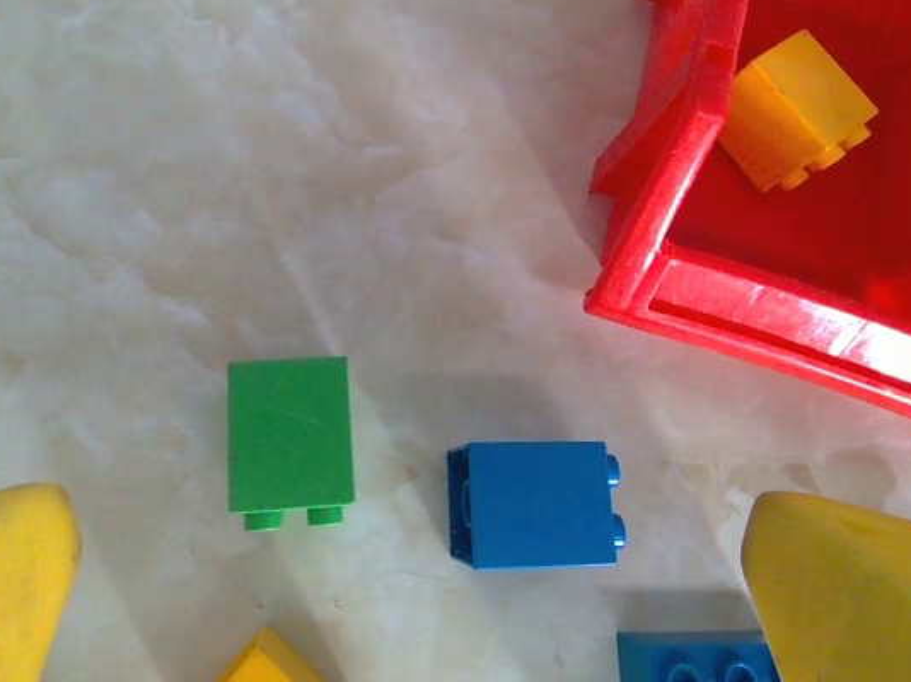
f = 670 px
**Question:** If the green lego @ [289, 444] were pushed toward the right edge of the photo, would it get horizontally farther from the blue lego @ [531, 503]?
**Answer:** No

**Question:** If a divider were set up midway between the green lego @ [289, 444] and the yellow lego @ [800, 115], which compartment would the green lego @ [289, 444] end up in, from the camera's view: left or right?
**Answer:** Left

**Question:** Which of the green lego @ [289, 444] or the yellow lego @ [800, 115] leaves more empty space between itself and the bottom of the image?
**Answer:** The yellow lego

